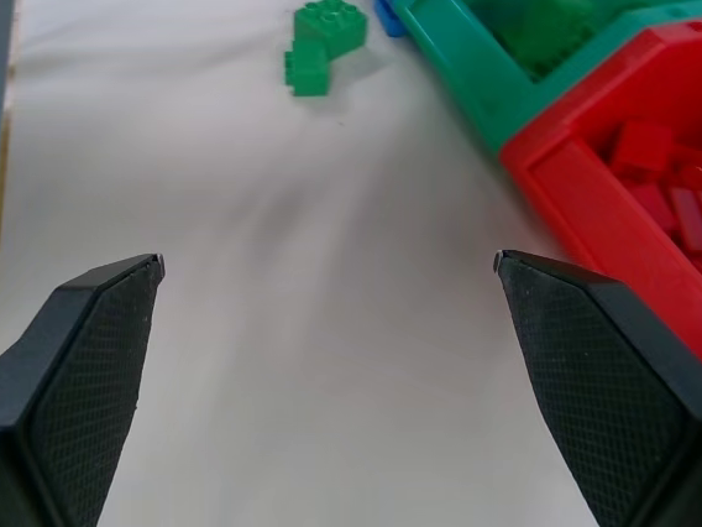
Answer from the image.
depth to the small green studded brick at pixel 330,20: 28 centimetres
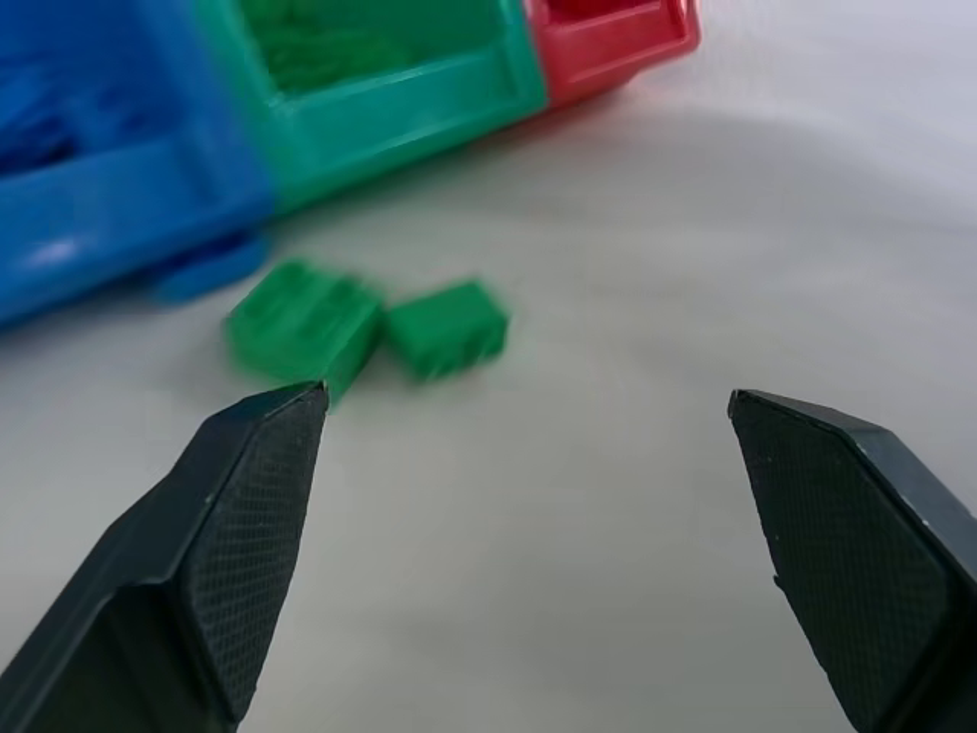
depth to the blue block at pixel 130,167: 15 centimetres
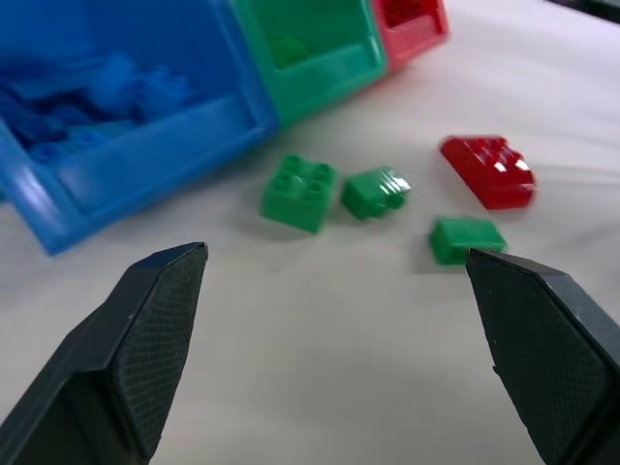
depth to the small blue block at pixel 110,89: 21 centimetres
